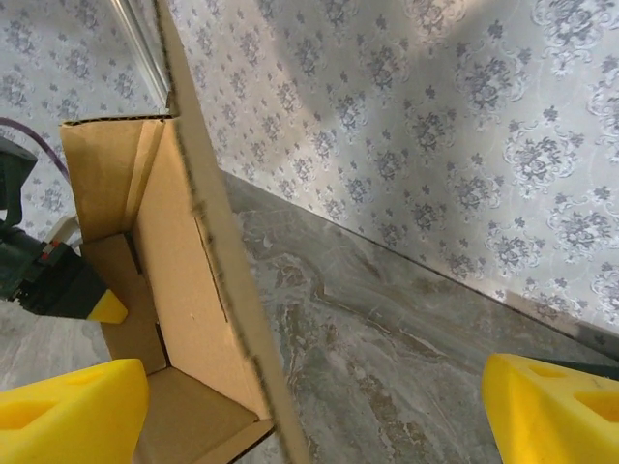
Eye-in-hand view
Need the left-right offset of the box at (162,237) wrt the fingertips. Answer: 11.2 centimetres to the left.
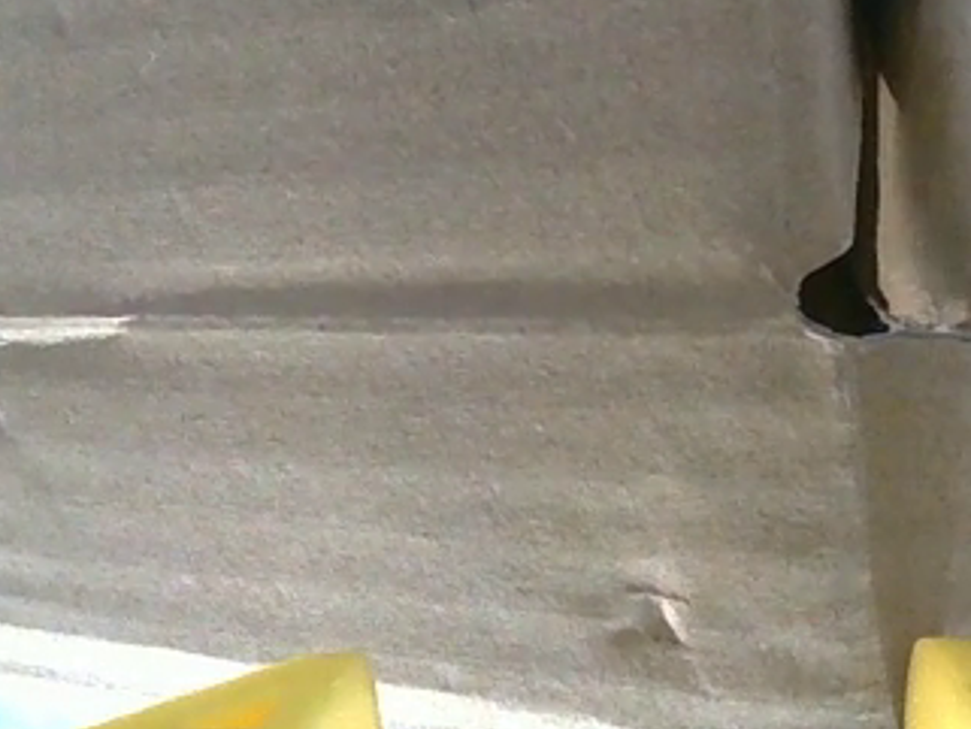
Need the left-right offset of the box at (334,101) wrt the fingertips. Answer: 2.6 centimetres to the left.
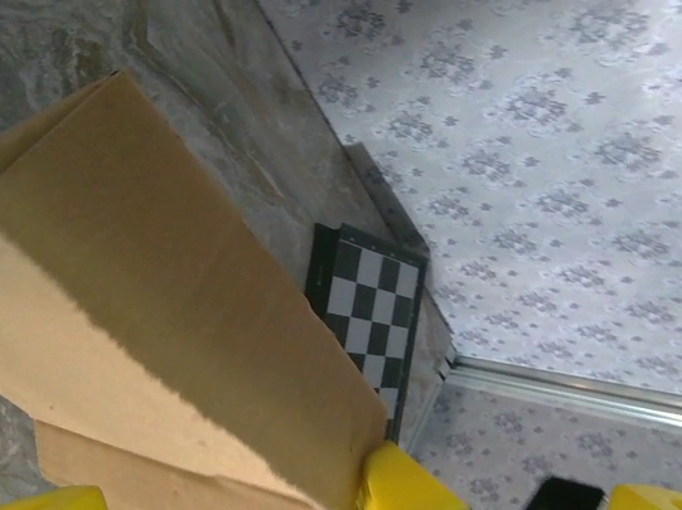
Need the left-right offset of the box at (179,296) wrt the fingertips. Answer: 4.3 centimetres to the left.
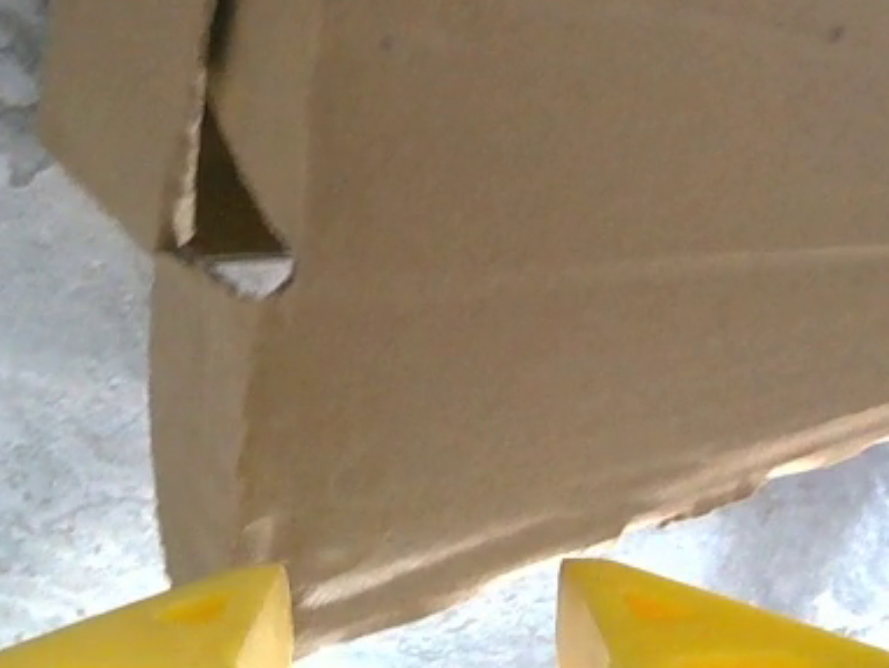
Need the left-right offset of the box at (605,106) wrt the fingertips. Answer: 2.5 centimetres to the right.
